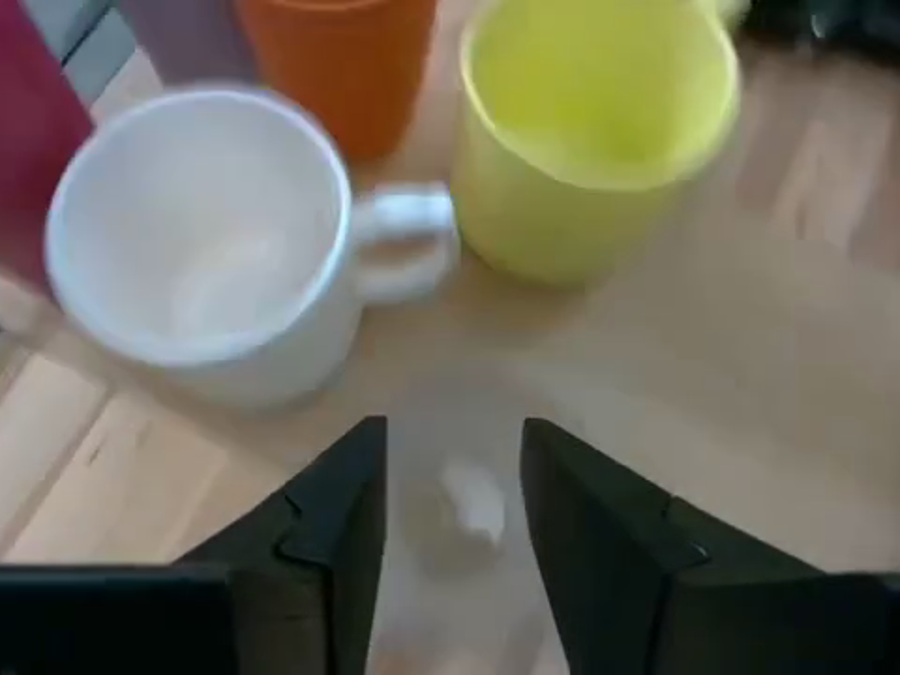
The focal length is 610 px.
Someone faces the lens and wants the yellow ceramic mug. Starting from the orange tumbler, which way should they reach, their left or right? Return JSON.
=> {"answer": "left"}
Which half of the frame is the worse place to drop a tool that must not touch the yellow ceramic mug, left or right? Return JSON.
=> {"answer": "right"}
